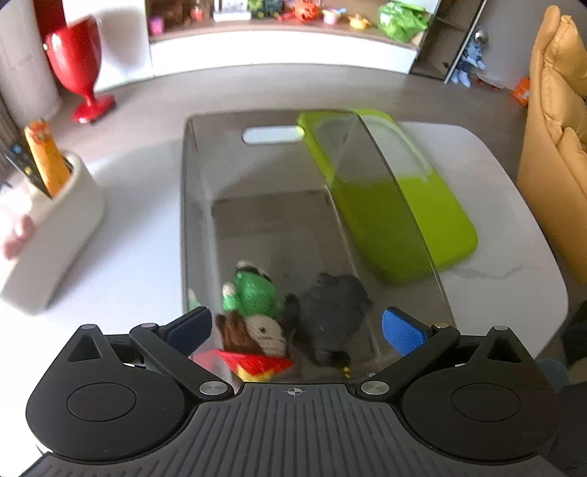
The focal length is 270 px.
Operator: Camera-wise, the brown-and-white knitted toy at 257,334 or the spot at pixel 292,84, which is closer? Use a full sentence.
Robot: From the camera's viewpoint, the closer of the brown-and-white knitted toy at 257,334 and the spot at pixel 292,84 is the brown-and-white knitted toy at 257,334.
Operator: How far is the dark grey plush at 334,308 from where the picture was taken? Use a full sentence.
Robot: As far as I can tell, the dark grey plush at 334,308 is 27.6cm from the camera.
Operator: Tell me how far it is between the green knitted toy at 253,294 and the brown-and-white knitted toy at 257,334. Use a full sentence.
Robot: The vector from the green knitted toy at 253,294 to the brown-and-white knitted toy at 257,334 has a length of 4.5cm.
